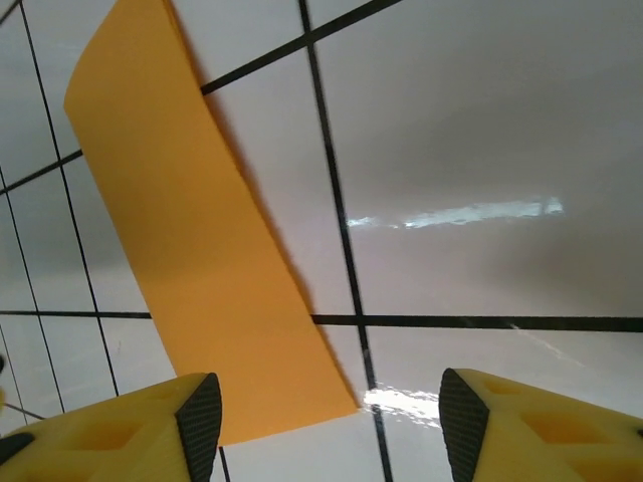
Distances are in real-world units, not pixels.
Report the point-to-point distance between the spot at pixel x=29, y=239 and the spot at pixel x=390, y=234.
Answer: Straight line: 30 cm.
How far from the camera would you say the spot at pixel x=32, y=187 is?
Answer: That's 28 cm.
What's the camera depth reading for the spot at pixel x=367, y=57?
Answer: Around 12 cm.
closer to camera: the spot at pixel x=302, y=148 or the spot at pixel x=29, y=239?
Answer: Closer: the spot at pixel x=302, y=148
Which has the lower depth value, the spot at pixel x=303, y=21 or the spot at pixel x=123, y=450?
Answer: Should be the spot at pixel x=123, y=450.
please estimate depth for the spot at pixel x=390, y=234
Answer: About 13 cm from the camera.
